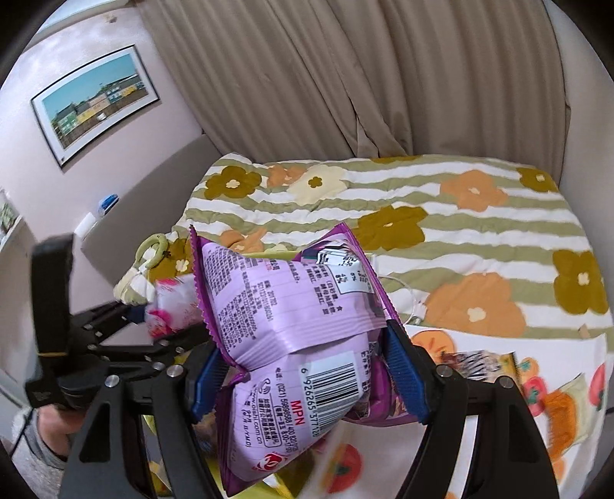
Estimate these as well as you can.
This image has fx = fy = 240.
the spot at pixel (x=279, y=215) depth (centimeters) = 98.5
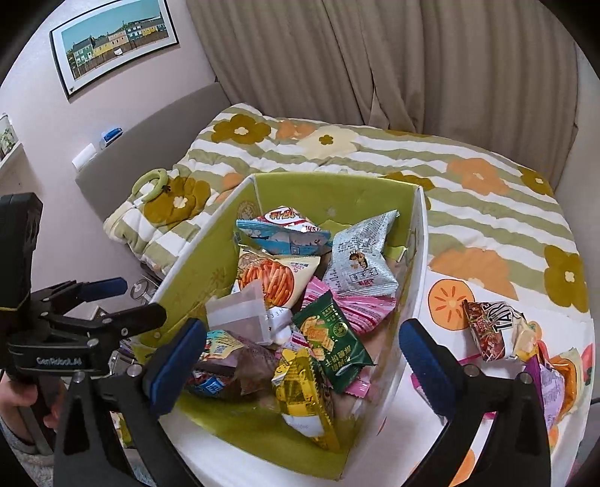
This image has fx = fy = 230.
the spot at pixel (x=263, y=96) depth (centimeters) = 119.6
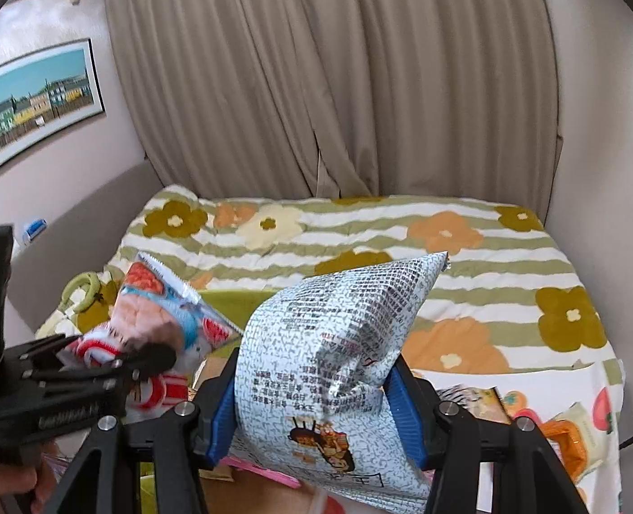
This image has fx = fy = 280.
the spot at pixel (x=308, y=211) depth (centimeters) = 116.9
